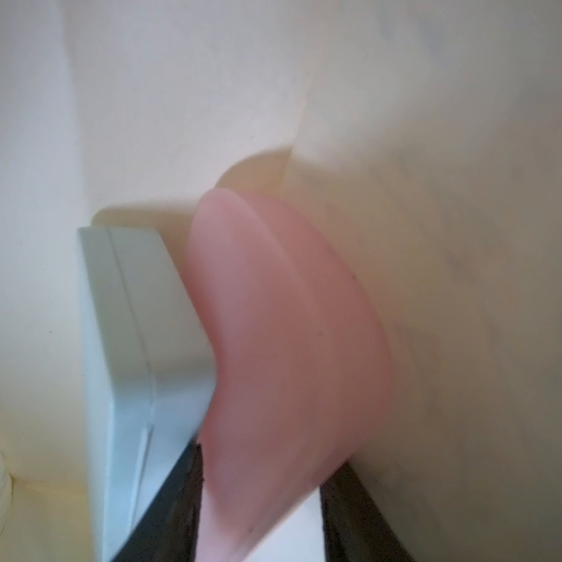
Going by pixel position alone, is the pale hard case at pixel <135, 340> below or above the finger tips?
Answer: Above
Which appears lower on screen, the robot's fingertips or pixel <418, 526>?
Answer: Pixel <418, 526>
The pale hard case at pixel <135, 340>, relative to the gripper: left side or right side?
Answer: Left
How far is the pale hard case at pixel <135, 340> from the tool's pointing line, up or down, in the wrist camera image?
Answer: 3.8 centimeters up
